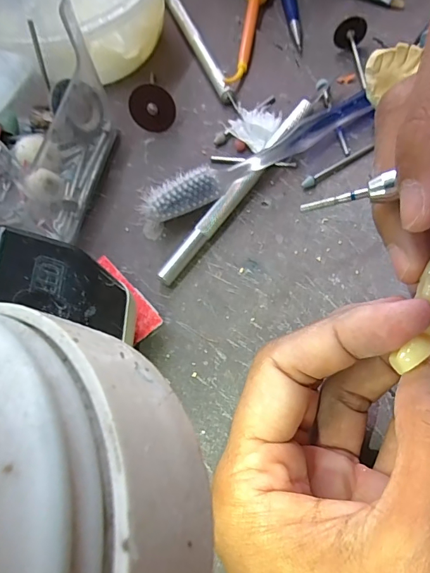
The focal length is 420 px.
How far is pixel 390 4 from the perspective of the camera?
26.1cm

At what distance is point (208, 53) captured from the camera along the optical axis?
263 millimetres

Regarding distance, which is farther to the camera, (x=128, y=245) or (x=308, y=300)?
(x=128, y=245)

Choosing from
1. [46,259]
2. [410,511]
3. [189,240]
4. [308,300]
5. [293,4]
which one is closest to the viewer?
[410,511]

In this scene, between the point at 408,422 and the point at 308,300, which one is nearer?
the point at 408,422

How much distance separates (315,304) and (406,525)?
0.371 ft

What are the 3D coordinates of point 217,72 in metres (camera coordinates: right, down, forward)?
(0.005, -0.111, 0.254)

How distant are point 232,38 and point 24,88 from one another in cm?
11.9

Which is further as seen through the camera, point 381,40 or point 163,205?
point 381,40

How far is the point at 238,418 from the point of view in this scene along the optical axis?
0.368ft

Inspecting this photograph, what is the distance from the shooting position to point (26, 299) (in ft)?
0.449

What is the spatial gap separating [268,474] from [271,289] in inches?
3.94

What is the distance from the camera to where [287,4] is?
0.278 m

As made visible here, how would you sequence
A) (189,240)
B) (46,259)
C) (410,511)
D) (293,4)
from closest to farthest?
(410,511) → (46,259) → (189,240) → (293,4)

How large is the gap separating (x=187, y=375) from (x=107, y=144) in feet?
0.450

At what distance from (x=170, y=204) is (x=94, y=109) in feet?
0.243

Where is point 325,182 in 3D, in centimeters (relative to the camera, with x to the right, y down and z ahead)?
(5.5, -4.8, 21.0)

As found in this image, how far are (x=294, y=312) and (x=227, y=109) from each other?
12.7 centimetres

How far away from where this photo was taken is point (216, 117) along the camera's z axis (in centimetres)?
24.9

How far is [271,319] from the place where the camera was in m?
0.181

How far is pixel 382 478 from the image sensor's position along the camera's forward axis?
4.63 inches

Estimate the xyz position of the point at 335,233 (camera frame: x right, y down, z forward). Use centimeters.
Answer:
(5.7, -2.3, 19.5)

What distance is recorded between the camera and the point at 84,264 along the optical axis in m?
0.153
